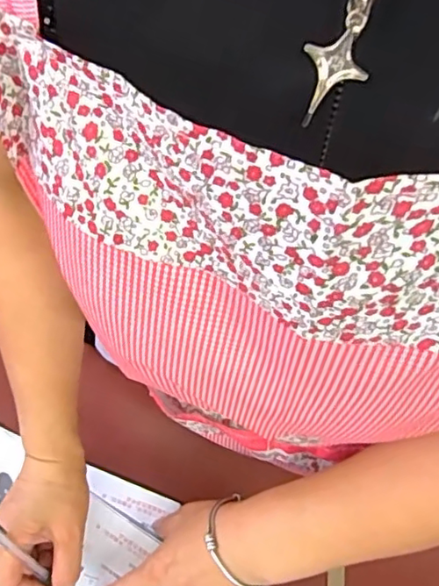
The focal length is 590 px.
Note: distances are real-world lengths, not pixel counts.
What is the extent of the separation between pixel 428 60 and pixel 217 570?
13.49 inches

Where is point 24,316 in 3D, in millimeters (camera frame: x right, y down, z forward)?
(-144, 17, 420)

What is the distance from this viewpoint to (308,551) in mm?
353

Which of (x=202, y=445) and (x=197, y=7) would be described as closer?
(x=197, y=7)

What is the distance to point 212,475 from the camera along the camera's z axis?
552 mm

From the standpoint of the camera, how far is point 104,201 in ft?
0.718

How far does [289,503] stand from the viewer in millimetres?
364

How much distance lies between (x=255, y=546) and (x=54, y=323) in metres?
0.214

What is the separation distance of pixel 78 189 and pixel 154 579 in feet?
1.045

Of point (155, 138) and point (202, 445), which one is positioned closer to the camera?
point (155, 138)

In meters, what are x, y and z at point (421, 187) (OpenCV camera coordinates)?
(0.051, -0.026, 0.163)

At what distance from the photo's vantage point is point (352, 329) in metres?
0.208

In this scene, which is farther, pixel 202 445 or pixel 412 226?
pixel 202 445

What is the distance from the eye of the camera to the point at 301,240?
0.596ft

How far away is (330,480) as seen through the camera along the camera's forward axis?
1.163 ft

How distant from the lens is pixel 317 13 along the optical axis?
18.6cm

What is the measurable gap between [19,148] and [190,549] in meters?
0.299

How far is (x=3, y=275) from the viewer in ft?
1.355

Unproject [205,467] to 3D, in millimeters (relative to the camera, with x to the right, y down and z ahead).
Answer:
(-13, 170, 557)

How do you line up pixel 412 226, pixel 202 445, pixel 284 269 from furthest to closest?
pixel 202 445
pixel 284 269
pixel 412 226

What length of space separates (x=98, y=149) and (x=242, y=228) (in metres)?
0.060

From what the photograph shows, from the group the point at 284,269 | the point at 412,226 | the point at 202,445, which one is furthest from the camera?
the point at 202,445

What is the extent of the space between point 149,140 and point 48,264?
0.253 m
